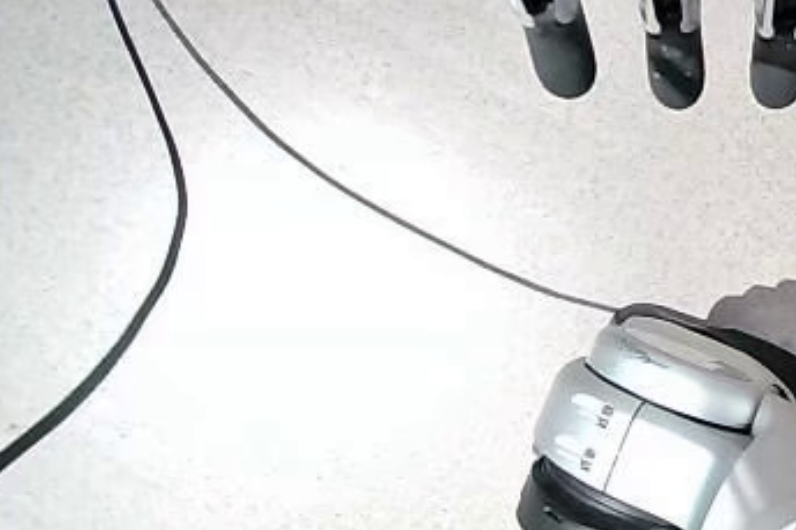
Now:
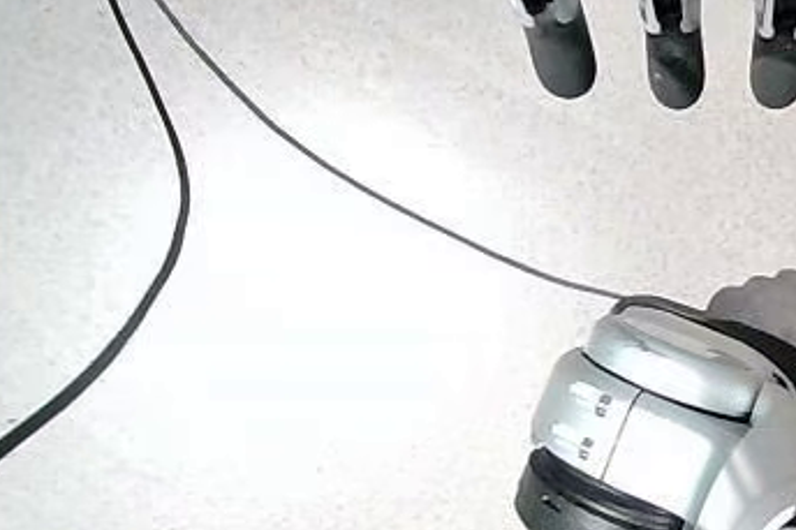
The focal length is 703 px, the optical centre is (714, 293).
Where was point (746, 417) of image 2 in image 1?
[747, 429]
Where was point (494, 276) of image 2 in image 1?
[495, 284]
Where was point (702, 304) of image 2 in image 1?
[702, 313]
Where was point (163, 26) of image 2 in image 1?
[166, 36]
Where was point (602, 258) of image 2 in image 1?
[603, 267]
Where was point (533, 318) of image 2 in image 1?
[534, 328]
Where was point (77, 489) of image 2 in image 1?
[76, 496]
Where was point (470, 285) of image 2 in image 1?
[471, 293]
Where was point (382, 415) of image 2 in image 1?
[382, 422]
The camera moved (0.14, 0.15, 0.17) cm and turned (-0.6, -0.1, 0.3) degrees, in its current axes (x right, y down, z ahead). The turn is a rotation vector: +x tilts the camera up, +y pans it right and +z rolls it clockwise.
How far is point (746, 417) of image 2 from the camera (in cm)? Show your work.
Match in image 1: (747, 429)
Lens distortion: small
With the camera's turn undone = (747, 429) rotated by (0.6, 0.1, -0.3) degrees = (749, 421)
Shift in y = 421 - 417 = 4 px, too small to triangulate
Depth ~ 29.7 cm
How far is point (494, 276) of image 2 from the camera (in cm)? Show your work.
Match in image 1: (495, 284)
Lens distortion: small
With the camera's turn undone = (495, 284) rotated by (0.6, 0.1, -0.3) degrees = (496, 278)
Shift in x = 496 - 494 = 2 px, too small to triangulate
Depth ~ 60.4 cm
